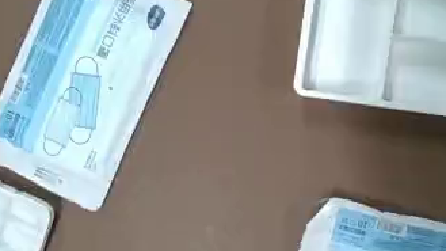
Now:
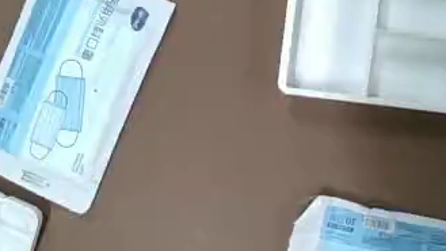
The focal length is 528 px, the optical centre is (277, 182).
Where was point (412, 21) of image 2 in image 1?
[429, 25]
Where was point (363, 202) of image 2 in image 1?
[376, 206]
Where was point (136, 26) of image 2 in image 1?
[152, 25]
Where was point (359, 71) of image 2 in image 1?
[375, 75]
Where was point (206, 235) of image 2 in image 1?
[218, 235]
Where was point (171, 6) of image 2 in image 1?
[188, 5]
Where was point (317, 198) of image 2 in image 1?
[330, 201]
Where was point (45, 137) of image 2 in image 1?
[58, 134]
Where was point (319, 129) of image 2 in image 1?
[333, 132]
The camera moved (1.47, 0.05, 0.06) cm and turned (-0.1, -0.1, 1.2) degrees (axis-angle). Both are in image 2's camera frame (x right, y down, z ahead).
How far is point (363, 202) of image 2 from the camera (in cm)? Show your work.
Same point in image 1: (376, 206)
Lens distortion: small
Without the rotation = (376, 206) rotated by (0.1, 0.1, -1.2) degrees = (377, 203)
Parallax in x = 377 - 363 = 14 px
Pixels from centre = 377 - 277 = 100 px
Depth = (focal length × move right - pixels from centre × move ahead) / parallax = (528 × 1.47 - 100 × 0.06) / 14 = (776.16 - 6) / 14 = 770.16 / 14 = 55.0 cm
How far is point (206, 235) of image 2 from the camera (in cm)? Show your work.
Same point in image 1: (218, 235)
Lens distortion: small
Without the rotation = (218, 235) rotated by (0.1, 0.1, -1.2) degrees = (220, 235)
Parallax in x = 220 - 206 = 14 px
Pixels from centre = 220 - 277 = -57 px
Depth = (focal length × move right - pixels from centre × move ahead) / parallax = (528 × 1.47 - (-57) × 0.06) / 14 = (776.16 - (-3.42)) / 14 = 779.58 / 14 = 55.7 cm
